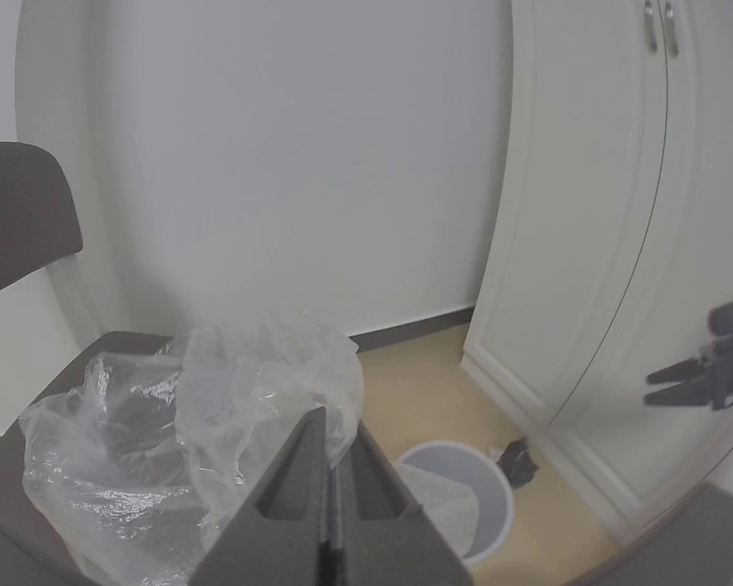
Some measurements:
<question>How far from the camera would you say the surface at 551,326 is? Give it in inches. A rough figure will do.</question>
<answer>25</answer>
<question>Compare the surface at 518,83 with the surface at 174,65: which one is closer to the camera?</question>
<answer>surface at 174,65</answer>
<question>dist the surface at 518,83 to the surface at 551,326? Give it in inches. A rough figure will do.</question>
<answer>25</answer>
<question>Determine whether the surface at 309,151 or the surface at 191,163 is closer to the camera.</question>
<answer>surface at 191,163</answer>
<question>55 inches — is the surface at 566,267 closer than that to the camera? Return a boolean.</question>
<answer>true</answer>
<question>Length of the straight line joining the surface at 191,163 and the surface at 309,151? Give it in inches. A rough figure will do.</question>
<answer>12</answer>
<question>Work out how far the surface at 289,66 is from the camera's viewpoint. Give it in inches. A rough figure will do.</question>
<answer>20</answer>
